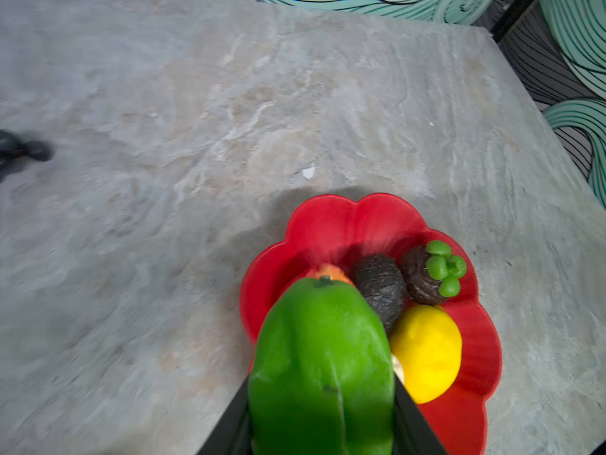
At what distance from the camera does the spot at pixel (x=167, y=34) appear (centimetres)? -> 36.3 cm
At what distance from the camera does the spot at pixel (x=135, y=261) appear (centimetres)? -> 24.9 cm
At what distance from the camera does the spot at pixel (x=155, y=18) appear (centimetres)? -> 36.8 cm
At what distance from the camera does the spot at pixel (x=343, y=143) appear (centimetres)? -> 36.1 cm
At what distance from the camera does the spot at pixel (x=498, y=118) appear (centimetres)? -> 47.2 cm
